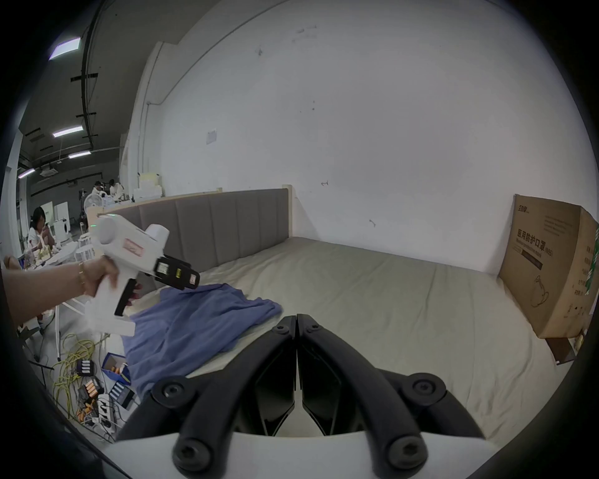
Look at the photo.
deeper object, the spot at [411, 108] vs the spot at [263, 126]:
the spot at [263, 126]
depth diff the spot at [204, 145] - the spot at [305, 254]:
78cm
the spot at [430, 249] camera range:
85cm
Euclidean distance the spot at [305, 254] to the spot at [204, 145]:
188cm
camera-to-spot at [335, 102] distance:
92cm
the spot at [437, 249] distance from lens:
83cm
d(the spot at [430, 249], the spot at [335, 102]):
110cm
